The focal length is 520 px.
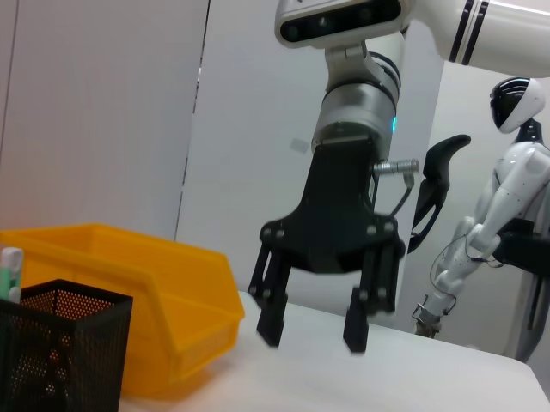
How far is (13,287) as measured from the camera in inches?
14.63

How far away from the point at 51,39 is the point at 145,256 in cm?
26.0

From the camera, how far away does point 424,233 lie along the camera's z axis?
2170 mm

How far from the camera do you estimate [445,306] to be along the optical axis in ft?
6.23

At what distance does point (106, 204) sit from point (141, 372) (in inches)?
12.62

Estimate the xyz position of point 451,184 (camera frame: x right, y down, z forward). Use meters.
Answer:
(0.833, -0.107, 2.415)

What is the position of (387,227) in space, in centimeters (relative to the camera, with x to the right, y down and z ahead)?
(8.2, 1.3, 36.6)

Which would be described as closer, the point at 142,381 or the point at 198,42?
the point at 142,381

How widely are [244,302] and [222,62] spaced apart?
15.86 inches

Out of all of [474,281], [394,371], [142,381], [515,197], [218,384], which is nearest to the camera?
[142,381]

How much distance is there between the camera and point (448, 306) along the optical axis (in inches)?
74.88

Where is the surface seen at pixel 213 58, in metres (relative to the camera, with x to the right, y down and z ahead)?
(-0.095, -0.254, 0.890)

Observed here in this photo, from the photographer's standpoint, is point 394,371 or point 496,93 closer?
point 394,371

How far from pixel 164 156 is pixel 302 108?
0.776 feet

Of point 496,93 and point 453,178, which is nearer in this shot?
point 496,93

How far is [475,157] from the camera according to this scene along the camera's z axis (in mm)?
2374

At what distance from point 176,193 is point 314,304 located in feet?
0.99

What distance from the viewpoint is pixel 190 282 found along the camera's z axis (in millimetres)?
580

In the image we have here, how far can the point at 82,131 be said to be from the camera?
2.135 feet

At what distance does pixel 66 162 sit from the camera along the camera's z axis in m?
0.64

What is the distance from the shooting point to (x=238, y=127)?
2.907ft

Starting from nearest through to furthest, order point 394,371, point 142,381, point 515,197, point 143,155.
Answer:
point 142,381, point 394,371, point 143,155, point 515,197

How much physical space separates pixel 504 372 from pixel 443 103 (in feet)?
6.20
